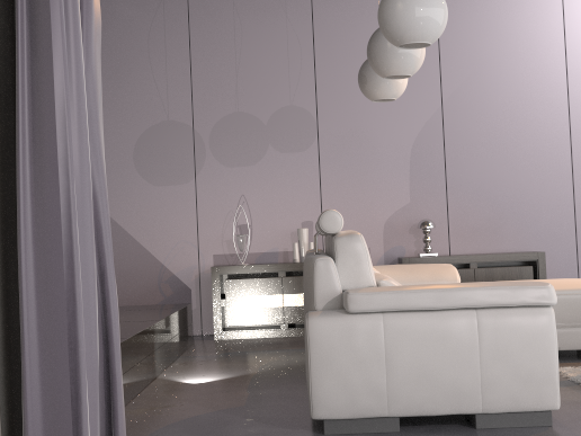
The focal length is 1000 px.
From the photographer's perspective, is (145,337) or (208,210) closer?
(145,337)

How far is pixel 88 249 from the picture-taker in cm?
242

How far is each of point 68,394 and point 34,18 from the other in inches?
33.5

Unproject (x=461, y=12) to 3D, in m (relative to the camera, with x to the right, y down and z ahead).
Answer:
(1.36, -1.64, 7.99)

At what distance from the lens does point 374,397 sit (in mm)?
3727

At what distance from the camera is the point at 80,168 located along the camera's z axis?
2.42m

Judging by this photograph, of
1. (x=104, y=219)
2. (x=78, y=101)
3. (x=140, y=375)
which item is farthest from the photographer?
(x=140, y=375)

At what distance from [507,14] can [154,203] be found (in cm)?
320

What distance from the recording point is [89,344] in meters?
2.40

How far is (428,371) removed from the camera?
3.72m

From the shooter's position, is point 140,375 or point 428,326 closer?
point 428,326

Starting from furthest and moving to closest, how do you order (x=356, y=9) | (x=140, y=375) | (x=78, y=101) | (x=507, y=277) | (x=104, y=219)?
(x=356, y=9) → (x=507, y=277) → (x=140, y=375) → (x=104, y=219) → (x=78, y=101)

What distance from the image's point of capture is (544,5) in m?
7.97

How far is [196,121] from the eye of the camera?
315 inches

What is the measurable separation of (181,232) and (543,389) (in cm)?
467

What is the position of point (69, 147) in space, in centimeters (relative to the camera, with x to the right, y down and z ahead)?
(-52, -17, 234)

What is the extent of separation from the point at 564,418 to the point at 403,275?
2367mm

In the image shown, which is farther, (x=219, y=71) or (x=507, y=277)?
(x=219, y=71)

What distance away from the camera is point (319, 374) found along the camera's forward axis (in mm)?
3732

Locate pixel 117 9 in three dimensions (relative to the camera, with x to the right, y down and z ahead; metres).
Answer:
(-1.40, -1.69, 8.03)

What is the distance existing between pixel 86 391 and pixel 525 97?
626 cm

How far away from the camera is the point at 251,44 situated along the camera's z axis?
8.01 meters

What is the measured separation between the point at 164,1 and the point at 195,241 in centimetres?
196
